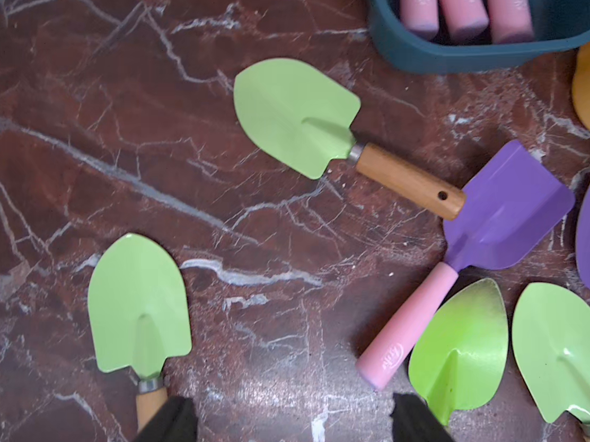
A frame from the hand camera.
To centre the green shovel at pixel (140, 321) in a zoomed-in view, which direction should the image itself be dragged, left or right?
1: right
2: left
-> 1
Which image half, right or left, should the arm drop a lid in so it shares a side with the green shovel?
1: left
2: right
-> 1
